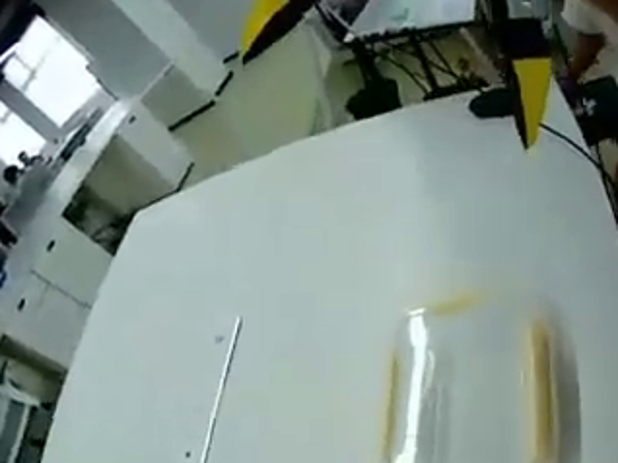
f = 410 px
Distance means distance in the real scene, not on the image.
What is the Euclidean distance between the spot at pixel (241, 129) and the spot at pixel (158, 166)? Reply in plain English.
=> 0.71 m or so.
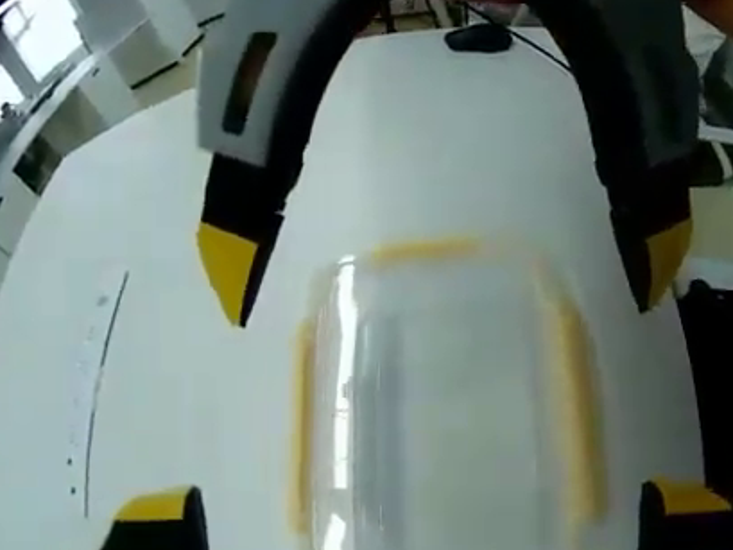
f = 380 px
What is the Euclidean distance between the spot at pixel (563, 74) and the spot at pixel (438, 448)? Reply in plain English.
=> 0.48 m or so.
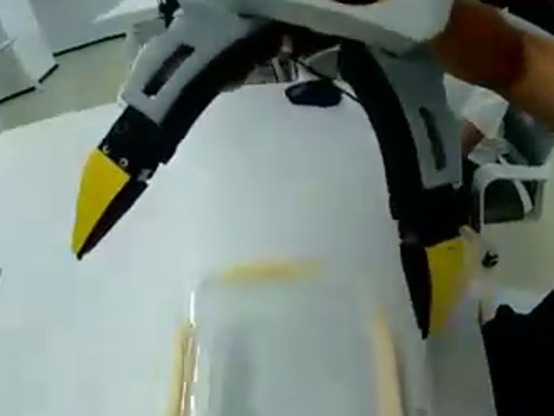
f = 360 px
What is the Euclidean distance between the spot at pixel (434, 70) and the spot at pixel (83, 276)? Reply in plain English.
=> 0.39 m or so.
